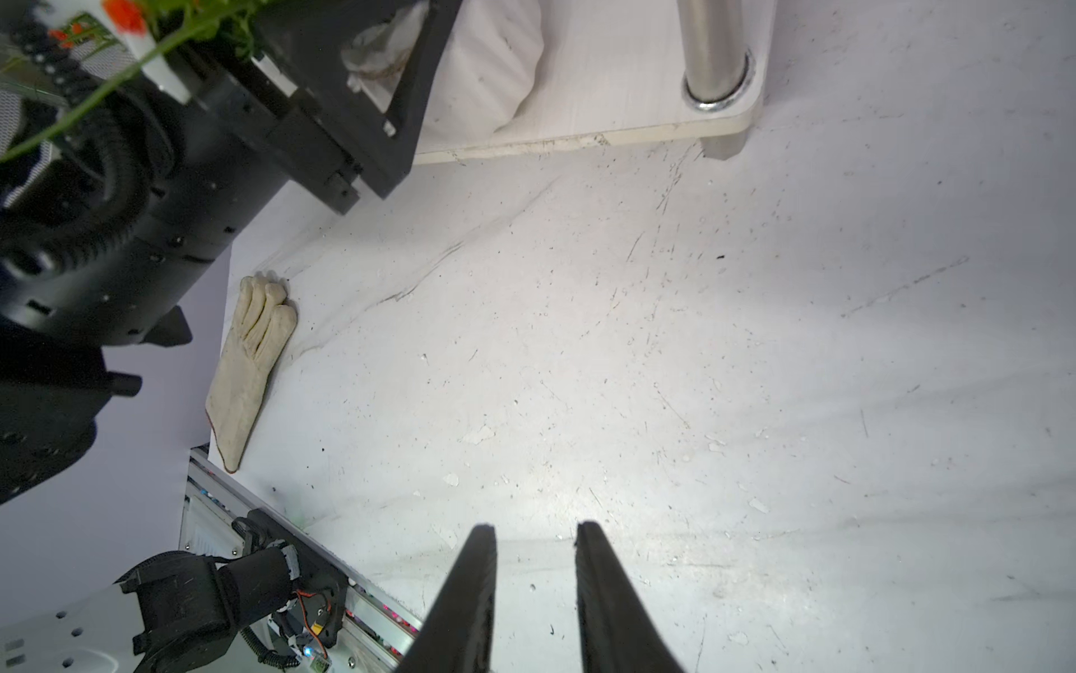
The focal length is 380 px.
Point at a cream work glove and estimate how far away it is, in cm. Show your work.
Location: (263, 318)
Endpoints: (222, 461), (274, 283)
Size in the image = √((274 − 222)² + (461 − 283)²) = 185 px
True size ≈ 25.3 cm
Depth = focal length × true size / size in the image = 380 × 25.3 / 185 = 52.0 cm
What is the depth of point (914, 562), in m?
0.185
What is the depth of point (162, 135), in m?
0.145
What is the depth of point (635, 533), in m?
0.253
